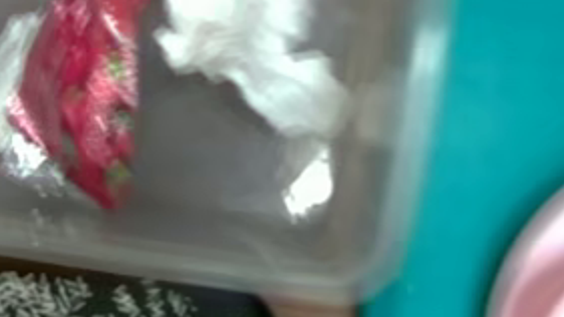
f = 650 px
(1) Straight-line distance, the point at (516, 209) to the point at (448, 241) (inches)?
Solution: Approx. 1.4 in.
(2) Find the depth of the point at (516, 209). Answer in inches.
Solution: Approx. 12.1 in.
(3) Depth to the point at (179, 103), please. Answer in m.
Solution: Approx. 0.304 m.
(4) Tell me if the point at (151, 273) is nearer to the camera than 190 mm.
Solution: No.
